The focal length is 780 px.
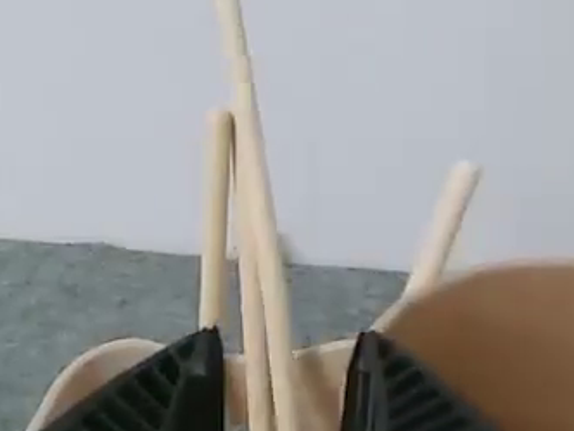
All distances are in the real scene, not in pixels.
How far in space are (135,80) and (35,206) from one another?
0.465ft

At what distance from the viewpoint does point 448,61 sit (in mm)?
391

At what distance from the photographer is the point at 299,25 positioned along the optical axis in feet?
1.319

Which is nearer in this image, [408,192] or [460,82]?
[460,82]

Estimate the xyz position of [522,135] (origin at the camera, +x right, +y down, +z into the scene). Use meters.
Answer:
(0.122, -0.041, 0.405)

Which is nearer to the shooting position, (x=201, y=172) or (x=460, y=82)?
(x=460, y=82)

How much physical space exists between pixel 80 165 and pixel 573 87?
0.302 meters

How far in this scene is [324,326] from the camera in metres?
0.454

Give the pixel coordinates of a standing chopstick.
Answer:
(239, 109)

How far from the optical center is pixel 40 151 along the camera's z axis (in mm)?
506

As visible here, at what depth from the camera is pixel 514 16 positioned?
0.368m

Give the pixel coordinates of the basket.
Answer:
[83, 385]

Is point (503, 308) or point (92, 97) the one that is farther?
point (92, 97)

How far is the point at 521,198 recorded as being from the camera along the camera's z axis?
0.428m

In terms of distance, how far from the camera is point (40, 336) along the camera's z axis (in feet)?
1.529

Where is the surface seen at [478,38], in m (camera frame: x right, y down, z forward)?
(0.093, -0.086, 0.380)

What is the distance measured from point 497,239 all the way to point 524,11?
139 millimetres

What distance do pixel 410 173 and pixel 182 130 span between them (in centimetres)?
13.8

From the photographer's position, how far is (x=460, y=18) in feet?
1.233
